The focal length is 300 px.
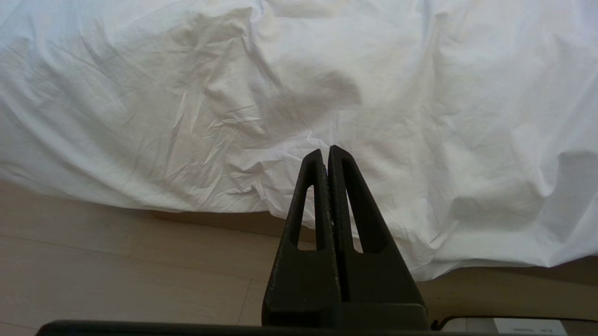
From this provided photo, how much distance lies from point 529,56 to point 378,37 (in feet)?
0.558

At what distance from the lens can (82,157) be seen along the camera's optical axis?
0.482 meters

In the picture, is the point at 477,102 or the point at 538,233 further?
the point at 538,233

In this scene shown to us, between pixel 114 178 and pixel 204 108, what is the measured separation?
0.647 ft

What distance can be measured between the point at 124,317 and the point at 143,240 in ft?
0.661

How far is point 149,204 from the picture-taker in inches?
19.50

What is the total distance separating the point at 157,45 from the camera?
397 mm

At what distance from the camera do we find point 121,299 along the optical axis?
762 mm

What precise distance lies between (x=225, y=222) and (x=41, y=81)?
0.514m

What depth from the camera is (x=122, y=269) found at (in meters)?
0.810

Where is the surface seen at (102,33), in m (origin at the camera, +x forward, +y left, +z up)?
(0.401, 0.262, 0.182)

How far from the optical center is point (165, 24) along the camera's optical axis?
1.281ft

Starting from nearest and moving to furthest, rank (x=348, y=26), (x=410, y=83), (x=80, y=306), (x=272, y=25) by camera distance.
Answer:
(x=410, y=83)
(x=348, y=26)
(x=272, y=25)
(x=80, y=306)

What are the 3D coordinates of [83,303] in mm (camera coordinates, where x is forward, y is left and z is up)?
(761, 545, -333)

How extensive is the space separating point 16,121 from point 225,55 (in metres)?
0.350

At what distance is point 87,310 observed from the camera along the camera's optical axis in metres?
0.751

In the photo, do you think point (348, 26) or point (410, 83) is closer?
point (410, 83)

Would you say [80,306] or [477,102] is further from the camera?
[80,306]

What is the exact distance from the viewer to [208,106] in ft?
1.457

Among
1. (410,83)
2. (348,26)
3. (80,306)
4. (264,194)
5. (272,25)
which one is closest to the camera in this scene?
(410,83)

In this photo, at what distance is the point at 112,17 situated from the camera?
411 millimetres

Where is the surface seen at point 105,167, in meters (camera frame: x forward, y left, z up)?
(0.485, 0.311, 0.005)

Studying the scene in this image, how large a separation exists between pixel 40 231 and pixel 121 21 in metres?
0.816
